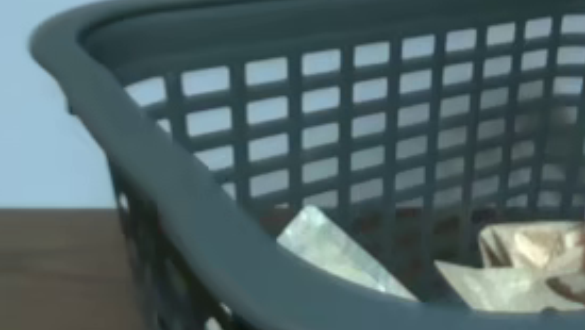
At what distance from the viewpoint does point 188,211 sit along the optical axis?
6.01 inches

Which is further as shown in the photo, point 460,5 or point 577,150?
point 577,150

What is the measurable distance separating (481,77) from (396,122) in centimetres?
7.3

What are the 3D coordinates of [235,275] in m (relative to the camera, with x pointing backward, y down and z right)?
(-0.133, 0.021, -0.011)

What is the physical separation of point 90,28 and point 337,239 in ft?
0.59

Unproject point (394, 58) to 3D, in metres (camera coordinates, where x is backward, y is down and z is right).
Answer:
(-0.438, -0.067, 0.064)

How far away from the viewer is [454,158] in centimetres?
50.1

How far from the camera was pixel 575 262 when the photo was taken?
44.3 centimetres

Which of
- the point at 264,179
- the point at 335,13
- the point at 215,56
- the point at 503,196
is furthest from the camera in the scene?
the point at 503,196

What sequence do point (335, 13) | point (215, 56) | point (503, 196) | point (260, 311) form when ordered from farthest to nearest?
point (503, 196) → point (335, 13) → point (215, 56) → point (260, 311)

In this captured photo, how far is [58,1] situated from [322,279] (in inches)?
22.11

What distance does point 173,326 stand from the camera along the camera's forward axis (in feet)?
0.90

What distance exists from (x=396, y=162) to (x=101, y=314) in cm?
27.0

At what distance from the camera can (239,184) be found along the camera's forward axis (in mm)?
416

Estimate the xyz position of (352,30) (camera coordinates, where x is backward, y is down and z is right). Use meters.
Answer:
(-0.412, -0.080, 0.035)

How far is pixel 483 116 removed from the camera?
49.7cm

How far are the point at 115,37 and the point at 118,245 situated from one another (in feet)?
1.16

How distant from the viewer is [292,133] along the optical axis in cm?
42.0

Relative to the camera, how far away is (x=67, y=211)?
70.4cm

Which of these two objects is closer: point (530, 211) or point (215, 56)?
point (215, 56)

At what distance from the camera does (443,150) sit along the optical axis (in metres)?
0.49

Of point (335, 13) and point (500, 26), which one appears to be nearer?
point (335, 13)

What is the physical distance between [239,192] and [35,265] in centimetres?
29.4
